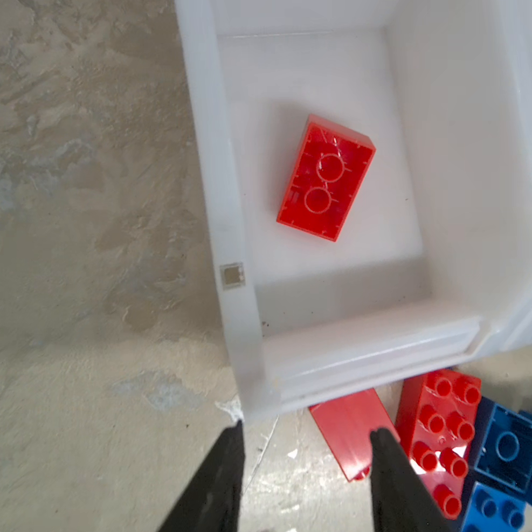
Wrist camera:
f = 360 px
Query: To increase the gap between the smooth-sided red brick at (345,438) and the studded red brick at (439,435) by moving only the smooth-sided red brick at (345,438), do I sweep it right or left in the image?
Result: Left.
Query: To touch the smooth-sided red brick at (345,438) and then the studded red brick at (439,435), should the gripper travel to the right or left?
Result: Right.
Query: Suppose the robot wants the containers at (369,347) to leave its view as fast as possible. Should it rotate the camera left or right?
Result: Left.
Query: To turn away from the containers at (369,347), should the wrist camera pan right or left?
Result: Left.
